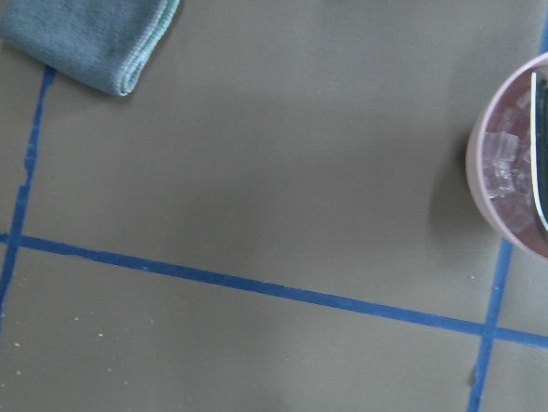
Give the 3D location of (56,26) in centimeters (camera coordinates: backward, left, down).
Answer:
(-34.6, 17.4, -14.4)

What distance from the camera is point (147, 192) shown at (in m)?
0.360

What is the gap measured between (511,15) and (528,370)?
29.4cm

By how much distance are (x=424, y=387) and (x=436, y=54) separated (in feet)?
0.903

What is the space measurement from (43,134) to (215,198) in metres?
0.154

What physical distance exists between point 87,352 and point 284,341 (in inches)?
6.45

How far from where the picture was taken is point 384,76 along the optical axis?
1.161ft

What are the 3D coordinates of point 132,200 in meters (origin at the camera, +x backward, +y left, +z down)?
(-0.361, 0.118, -0.005)

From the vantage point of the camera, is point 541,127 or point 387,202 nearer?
point 541,127

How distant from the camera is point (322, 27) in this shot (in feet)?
1.168

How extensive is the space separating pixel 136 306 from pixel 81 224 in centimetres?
8.2

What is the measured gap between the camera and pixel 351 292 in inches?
13.93

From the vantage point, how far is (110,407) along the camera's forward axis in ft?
1.182

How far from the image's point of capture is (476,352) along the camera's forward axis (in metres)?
0.350

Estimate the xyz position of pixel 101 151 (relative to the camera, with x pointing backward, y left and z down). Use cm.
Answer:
(-36.1, 14.4, -4.6)

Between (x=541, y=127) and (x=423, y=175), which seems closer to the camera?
(x=541, y=127)

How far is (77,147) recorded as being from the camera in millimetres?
362

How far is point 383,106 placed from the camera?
0.354 metres

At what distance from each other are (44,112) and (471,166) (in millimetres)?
340

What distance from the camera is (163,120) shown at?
0.360 meters
